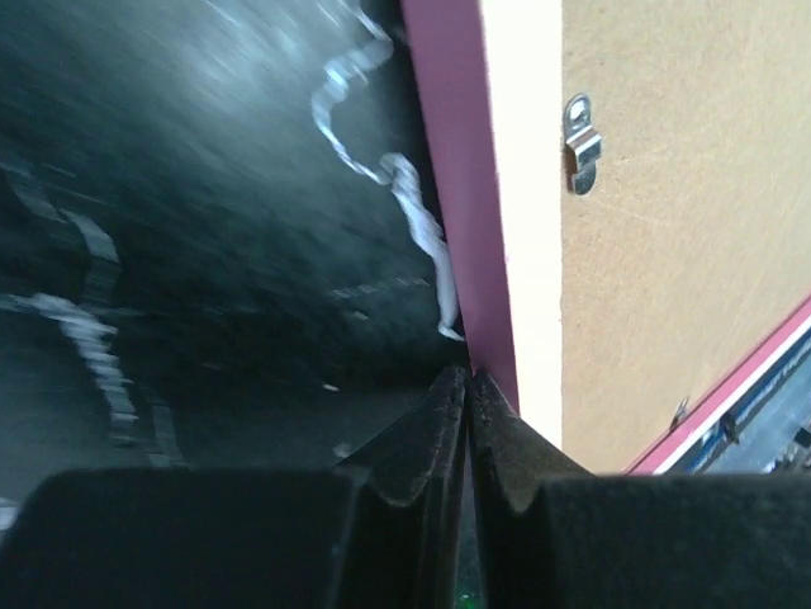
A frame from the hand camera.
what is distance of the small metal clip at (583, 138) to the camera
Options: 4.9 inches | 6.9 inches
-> 4.9 inches
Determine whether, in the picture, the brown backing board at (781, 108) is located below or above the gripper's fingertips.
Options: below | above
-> above
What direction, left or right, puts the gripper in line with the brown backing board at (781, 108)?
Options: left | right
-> right
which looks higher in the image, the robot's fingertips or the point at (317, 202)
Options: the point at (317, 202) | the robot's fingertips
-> the point at (317, 202)
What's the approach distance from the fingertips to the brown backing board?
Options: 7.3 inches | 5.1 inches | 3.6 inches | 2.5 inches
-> 3.6 inches
